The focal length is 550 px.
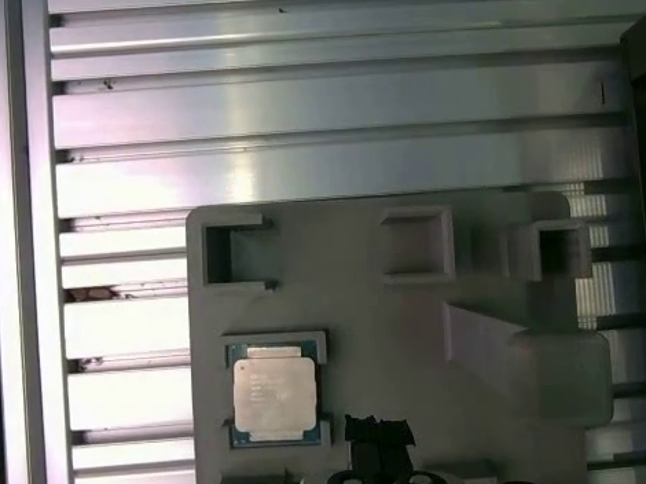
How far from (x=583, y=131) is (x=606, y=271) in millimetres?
83

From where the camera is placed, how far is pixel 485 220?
305 mm

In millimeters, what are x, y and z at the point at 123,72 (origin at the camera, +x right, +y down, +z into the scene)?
(-115, -98, 316)

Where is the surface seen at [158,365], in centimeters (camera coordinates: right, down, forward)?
(-9.2, 6.9, 31.0)

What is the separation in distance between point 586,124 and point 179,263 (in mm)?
250

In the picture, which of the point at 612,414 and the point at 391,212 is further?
the point at 391,212

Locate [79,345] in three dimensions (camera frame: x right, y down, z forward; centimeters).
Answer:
(-13.7, 5.8, 31.1)

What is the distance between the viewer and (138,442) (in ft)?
1.015

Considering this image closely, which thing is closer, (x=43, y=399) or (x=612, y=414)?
(x=612, y=414)

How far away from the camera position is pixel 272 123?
0.313m

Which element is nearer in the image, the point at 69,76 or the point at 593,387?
the point at 593,387

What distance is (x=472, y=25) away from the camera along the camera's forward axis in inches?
12.37

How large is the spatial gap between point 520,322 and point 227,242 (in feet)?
0.557

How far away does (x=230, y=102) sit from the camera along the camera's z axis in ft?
1.029

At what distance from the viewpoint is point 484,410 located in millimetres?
301

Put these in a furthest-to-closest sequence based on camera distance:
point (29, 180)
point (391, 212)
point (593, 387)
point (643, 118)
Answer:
point (29, 180)
point (643, 118)
point (391, 212)
point (593, 387)

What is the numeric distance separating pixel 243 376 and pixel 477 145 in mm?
184

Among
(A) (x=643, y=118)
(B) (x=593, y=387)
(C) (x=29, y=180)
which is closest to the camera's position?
(B) (x=593, y=387)

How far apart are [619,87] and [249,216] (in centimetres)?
22.9

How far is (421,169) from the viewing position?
12.23 inches

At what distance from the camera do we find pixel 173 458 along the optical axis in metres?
0.309

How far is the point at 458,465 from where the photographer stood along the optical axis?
11.78 inches
